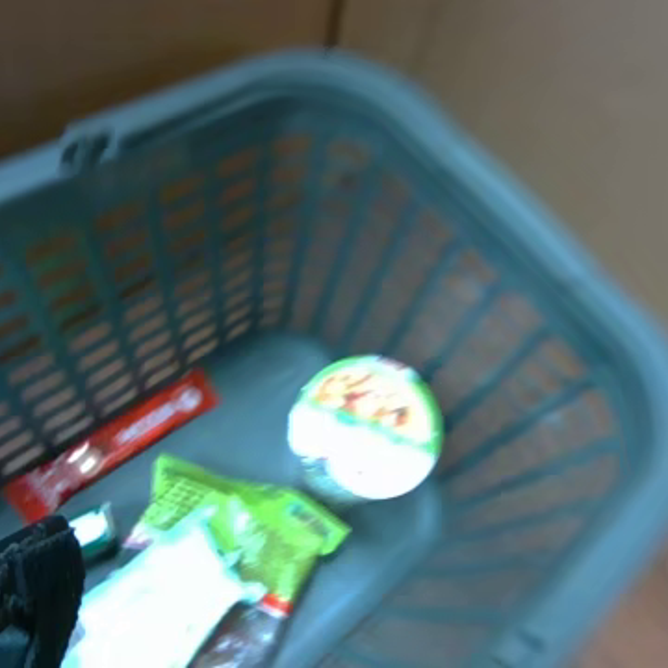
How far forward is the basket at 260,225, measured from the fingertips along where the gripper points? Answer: 12.7 in
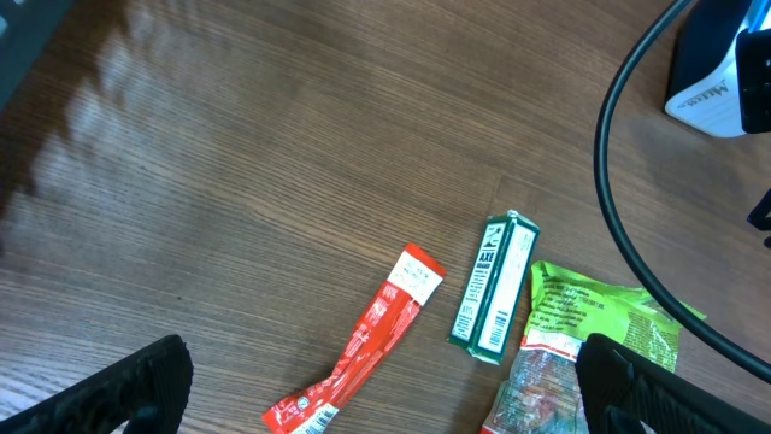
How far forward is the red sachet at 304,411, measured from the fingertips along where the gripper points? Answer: 3.5 in
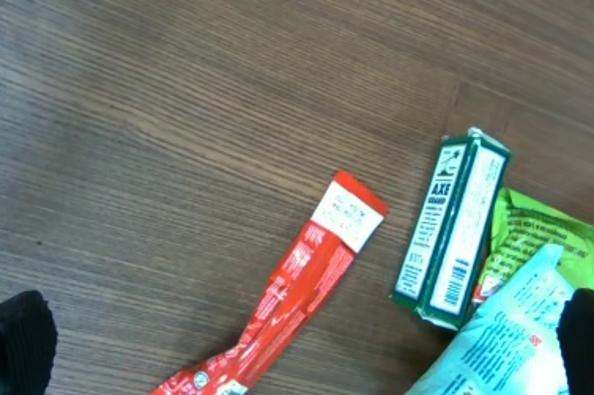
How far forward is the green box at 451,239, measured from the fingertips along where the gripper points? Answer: 5.3 in
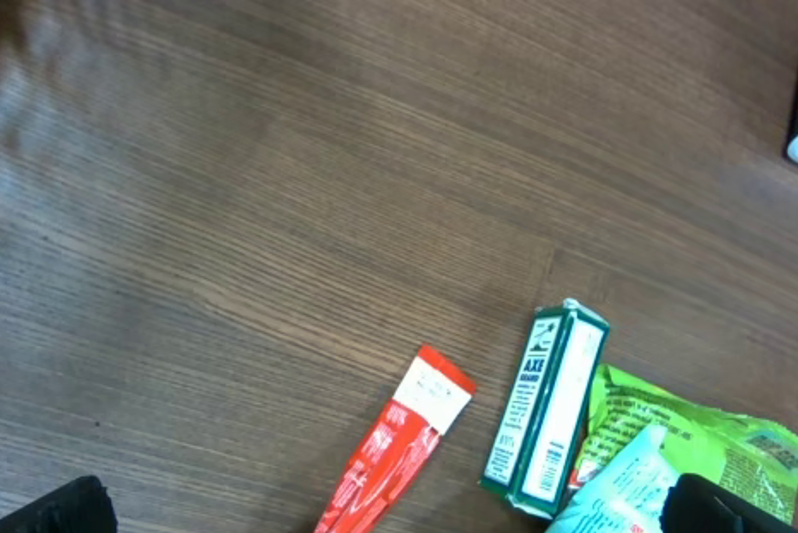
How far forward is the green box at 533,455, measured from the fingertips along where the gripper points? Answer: 4.9 in
